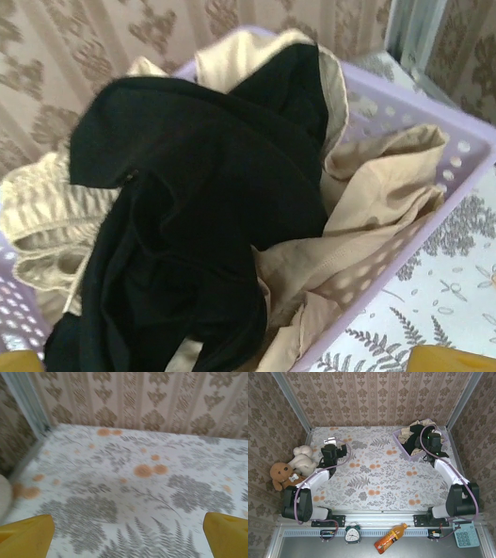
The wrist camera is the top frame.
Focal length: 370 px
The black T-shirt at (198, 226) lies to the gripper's left.
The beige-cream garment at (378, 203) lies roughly 17.1 centimeters from the fingertips.
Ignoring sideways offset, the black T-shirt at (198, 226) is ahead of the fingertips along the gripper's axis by 8.1 centimeters.
